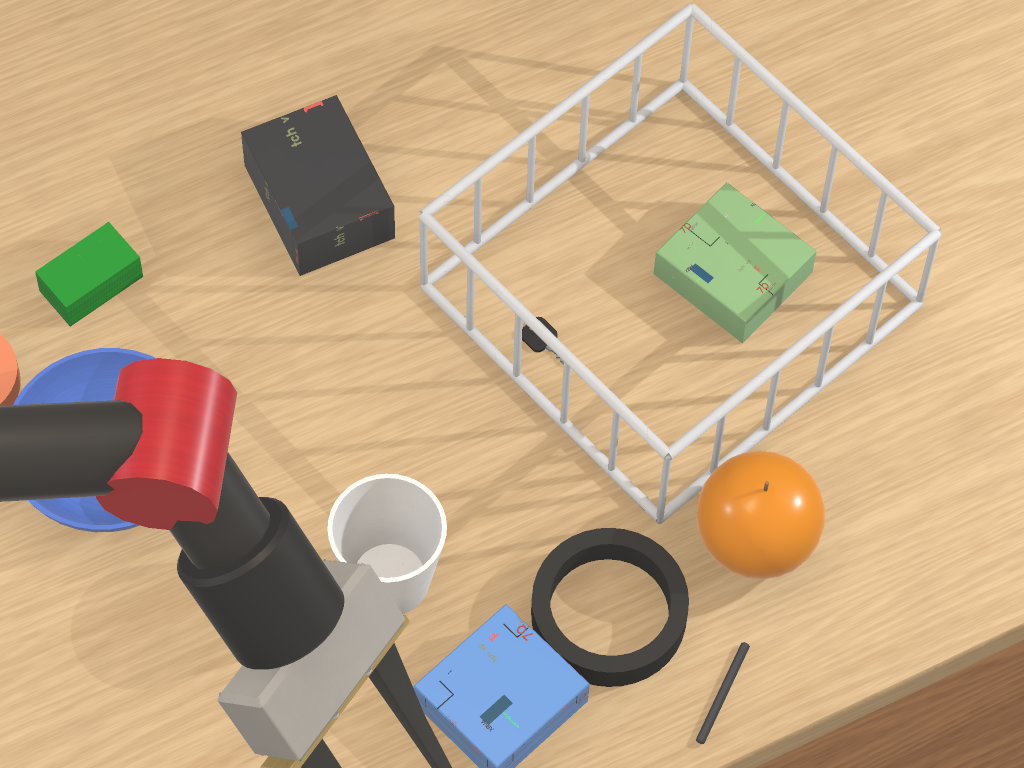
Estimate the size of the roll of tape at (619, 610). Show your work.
Real size ≈ 10.1 cm
Edge pixels: (555, 548), (670, 658)
Apparent size = sqrt((670 - 555)^2 + (658 - 548)^2) = 159 px
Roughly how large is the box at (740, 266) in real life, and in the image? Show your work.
Real size ≈ 8.3 cm
Edge pixels: (685, 223), (783, 300)
Apparent size = sqrt((783 - 685)^2 + (300 - 223)^2) = 125 px
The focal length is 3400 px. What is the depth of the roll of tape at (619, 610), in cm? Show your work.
Depth = focal length * real size / apparent size = 3400 * 10.1 / 159 = 216.0 cm
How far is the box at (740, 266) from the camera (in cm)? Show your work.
Depth = focal length * real size / apparent size = 3400 * 8.3 / 125 = 225.8 cm
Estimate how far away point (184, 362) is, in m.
1.813
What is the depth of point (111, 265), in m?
2.230
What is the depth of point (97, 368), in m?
2.195
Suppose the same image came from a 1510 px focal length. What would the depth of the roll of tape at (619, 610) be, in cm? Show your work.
Depth = focal length * real size / apparent size = 1510 * 10.1 / 159 = 95.9 cm
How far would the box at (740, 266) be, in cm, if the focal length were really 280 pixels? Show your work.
Depth = focal length * real size / apparent size = 280 * 8.3 / 125 = 18.6 cm
